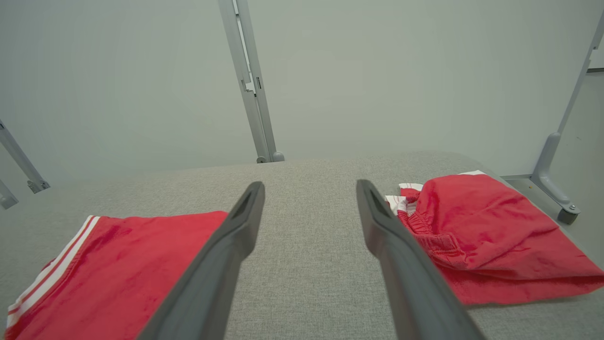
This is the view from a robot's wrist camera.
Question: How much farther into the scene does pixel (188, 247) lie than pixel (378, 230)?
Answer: Pixel (188, 247) is farther by 180 millimetres.

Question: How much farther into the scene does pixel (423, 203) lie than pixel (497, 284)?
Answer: Pixel (423, 203) is farther by 70 millimetres.

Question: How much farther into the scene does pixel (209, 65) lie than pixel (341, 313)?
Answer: Pixel (209, 65) is farther by 485 millimetres.

